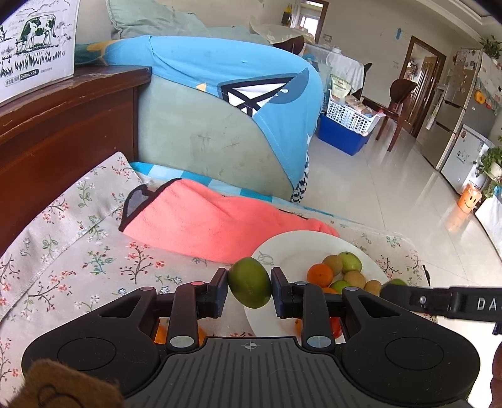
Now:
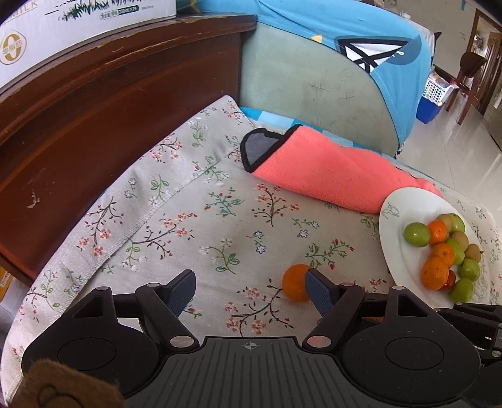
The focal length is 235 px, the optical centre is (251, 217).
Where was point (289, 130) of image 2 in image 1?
[162, 186]
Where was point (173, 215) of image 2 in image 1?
[58, 272]
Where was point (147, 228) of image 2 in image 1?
[39, 283]
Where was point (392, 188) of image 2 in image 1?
[269, 235]
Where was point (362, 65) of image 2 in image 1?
[245, 109]
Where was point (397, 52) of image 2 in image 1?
[280, 91]
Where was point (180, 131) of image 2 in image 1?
[69, 192]
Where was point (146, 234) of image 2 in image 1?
[38, 289]
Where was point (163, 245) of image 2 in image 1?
[49, 299]
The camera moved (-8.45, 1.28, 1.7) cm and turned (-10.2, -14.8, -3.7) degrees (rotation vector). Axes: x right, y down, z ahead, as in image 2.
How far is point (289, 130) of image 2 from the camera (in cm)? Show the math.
Match in image 1: (162, 186)
Lens distortion: too large to triangulate
Estimated depth ≈ 27.9 cm
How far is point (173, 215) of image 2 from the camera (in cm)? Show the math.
Match in image 1: (58, 272)
Lens distortion: too large to triangulate
Estimated depth ≈ 23.9 cm
